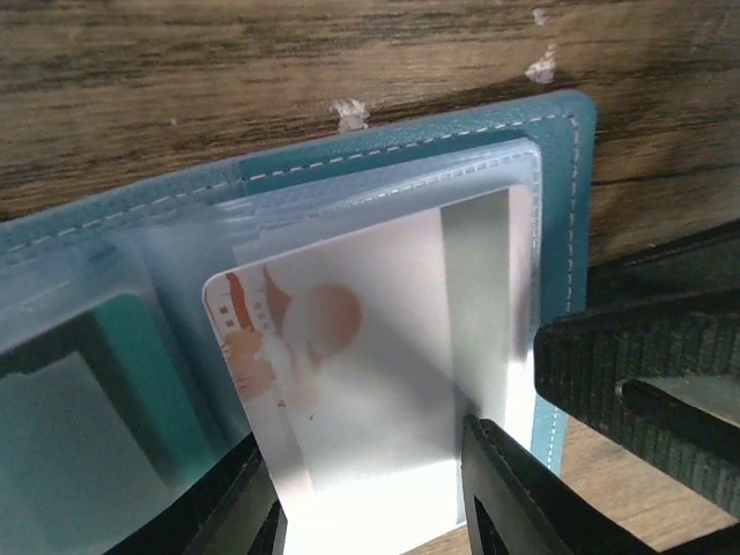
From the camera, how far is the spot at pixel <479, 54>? 0.070 m.
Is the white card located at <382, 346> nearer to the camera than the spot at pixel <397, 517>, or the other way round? I'd say the white card located at <382, 346>.
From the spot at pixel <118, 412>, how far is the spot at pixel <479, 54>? Looks like 0.083 m.
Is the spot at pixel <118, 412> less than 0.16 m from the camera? yep
